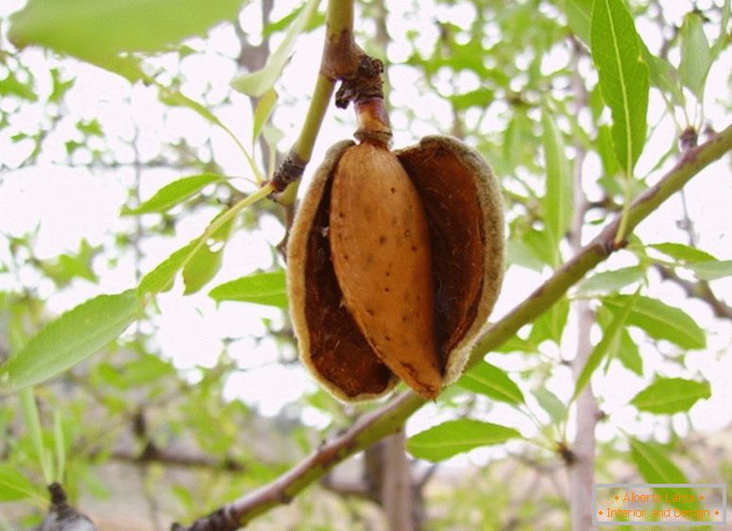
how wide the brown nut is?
1.4 inches
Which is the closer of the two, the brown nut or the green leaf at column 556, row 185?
the brown nut
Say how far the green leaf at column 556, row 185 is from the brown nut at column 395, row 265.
3.7 inches
